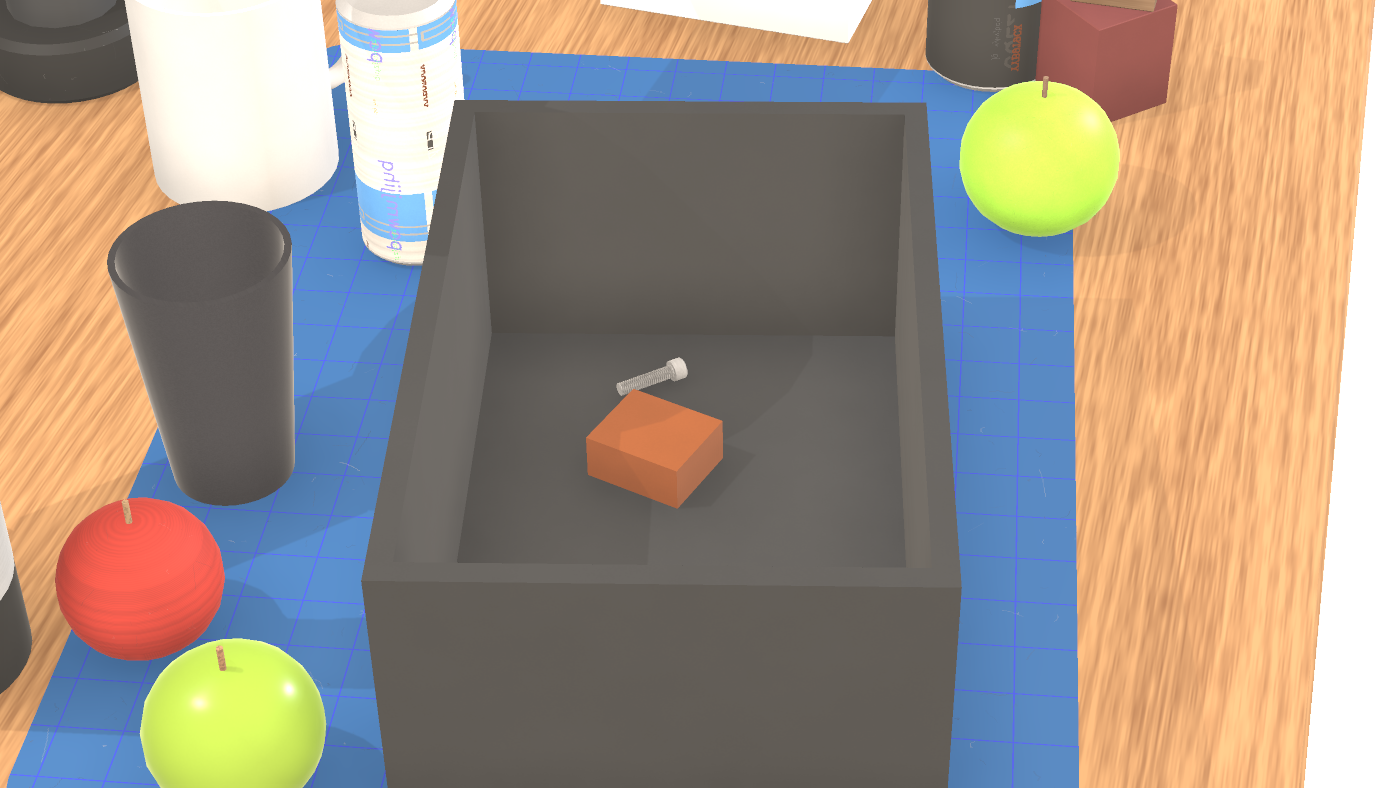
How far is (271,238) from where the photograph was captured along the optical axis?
41.19 inches

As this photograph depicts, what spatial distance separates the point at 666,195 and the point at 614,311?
67mm

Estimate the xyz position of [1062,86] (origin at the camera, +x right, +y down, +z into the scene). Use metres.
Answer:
(0.168, -0.143, 1.198)

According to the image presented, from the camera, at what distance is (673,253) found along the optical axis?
3.708 ft

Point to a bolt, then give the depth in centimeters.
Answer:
[655, 376], 112.4 centimeters

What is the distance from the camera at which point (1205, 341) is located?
1155 mm

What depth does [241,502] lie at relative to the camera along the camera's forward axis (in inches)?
42.30

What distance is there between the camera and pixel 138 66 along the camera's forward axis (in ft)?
3.998

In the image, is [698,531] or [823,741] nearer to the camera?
[823,741]

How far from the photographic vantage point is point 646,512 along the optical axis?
106.4 centimetres

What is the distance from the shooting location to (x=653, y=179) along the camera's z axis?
43.55 inches

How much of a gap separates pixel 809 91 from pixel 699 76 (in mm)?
59

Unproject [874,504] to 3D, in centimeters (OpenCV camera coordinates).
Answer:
(7.2, 4.6, 106.6)

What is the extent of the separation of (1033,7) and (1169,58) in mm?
73

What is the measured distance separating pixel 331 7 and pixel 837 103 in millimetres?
409

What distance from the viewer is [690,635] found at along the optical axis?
0.872 meters

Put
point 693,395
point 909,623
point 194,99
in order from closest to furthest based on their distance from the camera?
point 909,623 < point 693,395 < point 194,99

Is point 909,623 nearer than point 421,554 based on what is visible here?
Yes

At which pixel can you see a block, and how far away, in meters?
(655, 448), 1.064 meters
